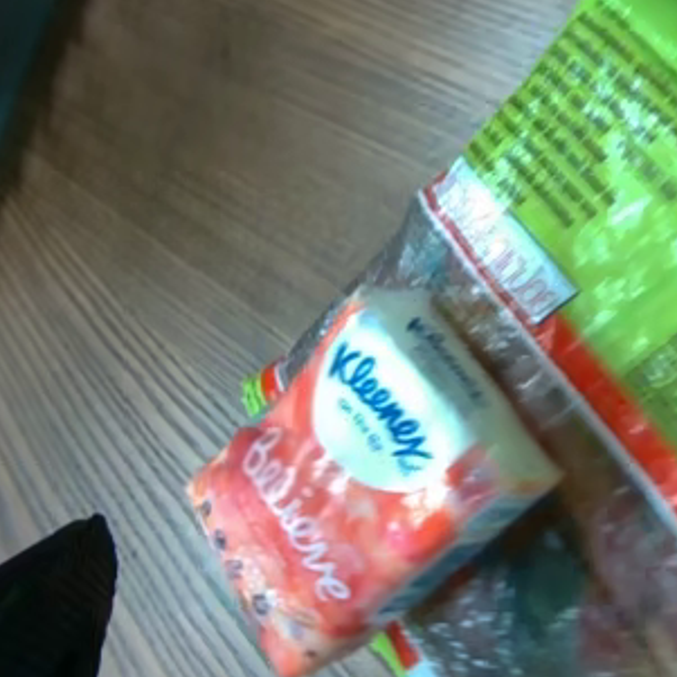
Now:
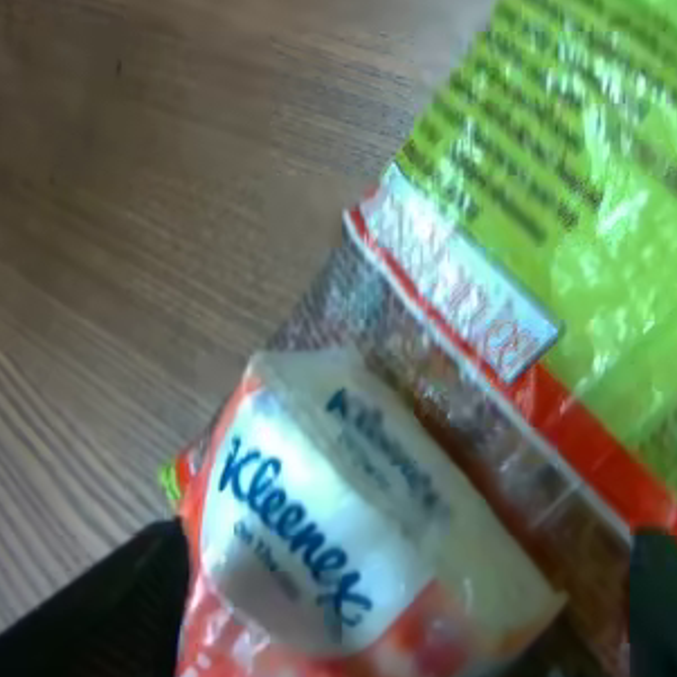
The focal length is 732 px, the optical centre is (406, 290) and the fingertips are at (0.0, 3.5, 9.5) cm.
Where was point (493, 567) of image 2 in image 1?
[515, 443]
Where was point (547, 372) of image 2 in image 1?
[563, 320]
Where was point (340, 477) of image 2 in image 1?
[418, 372]
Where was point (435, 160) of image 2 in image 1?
[494, 159]
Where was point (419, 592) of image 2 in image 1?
[466, 450]
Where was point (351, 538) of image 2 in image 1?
[423, 413]
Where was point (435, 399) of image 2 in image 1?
[479, 333]
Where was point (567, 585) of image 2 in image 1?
[566, 467]
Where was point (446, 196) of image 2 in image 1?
[500, 187]
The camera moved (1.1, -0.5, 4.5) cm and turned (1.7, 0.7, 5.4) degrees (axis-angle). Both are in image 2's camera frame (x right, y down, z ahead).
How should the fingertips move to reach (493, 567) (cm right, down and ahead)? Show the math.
In image 1: (515, 443)
Lens distortion: small
Corrected for the turn = (515, 443) rotated by (-1.7, -0.7, -5.4) degrees = (522, 455)
Shift in y = 455 - 567 = -112 px
Pixels from centre = 455 - 290 = 165 px
Depth = (focal length * move down - pixels from centre * move ahead) / shift = (732 * (-0.5) - 165 * 4.5) / (-112) = (-366 - 742.5) / (-112) = -1108.5 / (-112) = 9.9 cm
Right of the camera = (x - centre x) * depth / focal length = (493 - 406) * 9.9 / 732 = 1.2 cm
Down from the camera = (y - centre y) * depth / focal length = (567 - 290) * 9.9 / 732 = 3.7 cm
Offset = (right, down, depth) - fingertips = (1.2, 3.7, 9.9) - (0.0, 3.5, 9.5) = (1.2, 0.2, 0.4) cm
Between the fingers? yes
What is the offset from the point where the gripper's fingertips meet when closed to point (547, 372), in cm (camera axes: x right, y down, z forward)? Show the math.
In image 1: (563, 320)
Lens distortion: small
Corrected for the turn = (563, 320) rotated by (-1.7, -0.7, -5.4) degrees = (557, 327)
Shift in y = 327 - 372 = -45 px
Pixels from centre = 327 - 290 = 37 px
Depth = (focal length * move down - pixels from centre * move ahead) / shift = (732 * (-0.5) - 37 * 4.5) / (-45) = (-366 - 166.5) / (-45) = -532.5 / (-45) = 11.8 cm
Right of the camera = (x - centre x) * depth / focal length = (547 - 406) * 11.8 / 732 = 2.3 cm
Down from the camera = (y - centre y) * depth / focal length = (372 - 290) * 11.8 / 732 = 1.3 cm
Offset = (right, down, depth) - fingertips = (2.3, 1.3, 11.8) - (0.0, 3.5, 9.5) = (2.3, -2.2, 2.3) cm
Between the fingers? no
